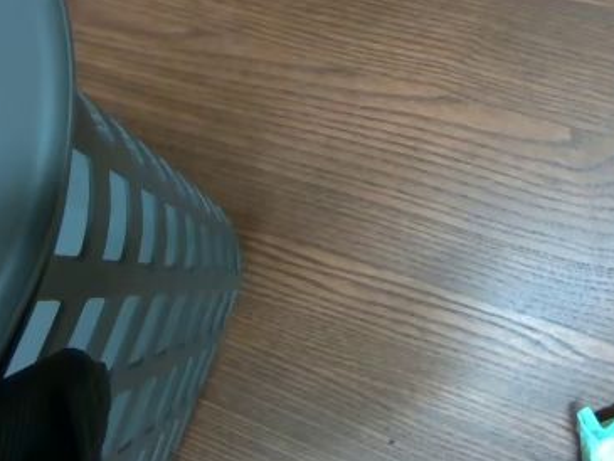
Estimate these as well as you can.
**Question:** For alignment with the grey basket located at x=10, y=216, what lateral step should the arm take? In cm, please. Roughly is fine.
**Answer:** left 5

